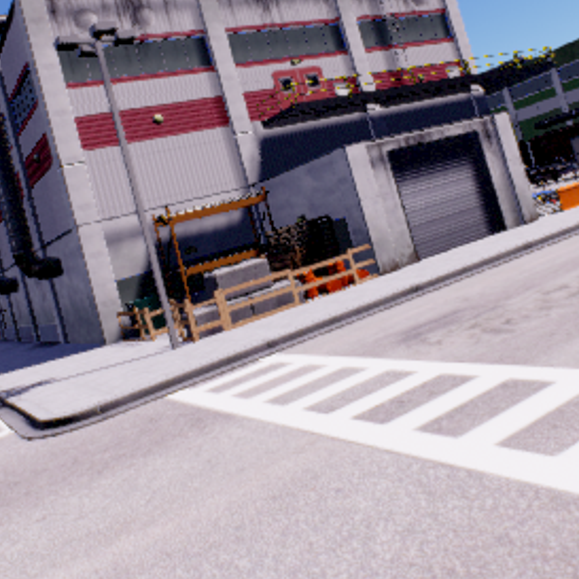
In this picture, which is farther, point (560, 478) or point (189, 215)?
point (189, 215)

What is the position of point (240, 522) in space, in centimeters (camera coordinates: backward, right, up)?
(-775, -51, -238)

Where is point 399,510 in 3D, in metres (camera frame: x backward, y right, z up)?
(-6.91, 1.05, -2.02)

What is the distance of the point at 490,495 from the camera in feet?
21.8

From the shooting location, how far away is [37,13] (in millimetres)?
26808

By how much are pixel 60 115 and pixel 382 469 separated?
23.7 meters

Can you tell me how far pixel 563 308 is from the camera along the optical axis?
13.0 m

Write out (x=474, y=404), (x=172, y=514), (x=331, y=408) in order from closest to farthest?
(x=172, y=514)
(x=474, y=404)
(x=331, y=408)

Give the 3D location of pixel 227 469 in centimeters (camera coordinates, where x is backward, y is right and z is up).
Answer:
(-956, -81, -229)

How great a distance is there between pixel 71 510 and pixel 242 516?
3158 millimetres

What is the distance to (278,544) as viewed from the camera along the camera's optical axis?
6992mm

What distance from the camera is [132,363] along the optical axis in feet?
67.3

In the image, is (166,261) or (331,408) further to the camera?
(166,261)

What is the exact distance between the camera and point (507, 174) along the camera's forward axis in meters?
28.3

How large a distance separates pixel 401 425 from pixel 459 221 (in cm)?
1942

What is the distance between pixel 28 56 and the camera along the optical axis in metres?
27.3

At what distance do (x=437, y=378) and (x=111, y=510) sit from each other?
501cm

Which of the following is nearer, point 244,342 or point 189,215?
point 244,342

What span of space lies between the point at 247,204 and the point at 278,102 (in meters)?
5.06

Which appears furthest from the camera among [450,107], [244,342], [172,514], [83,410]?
[450,107]

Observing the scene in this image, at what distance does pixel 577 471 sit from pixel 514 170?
2385 centimetres

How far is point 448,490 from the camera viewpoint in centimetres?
700

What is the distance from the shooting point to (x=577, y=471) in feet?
21.6
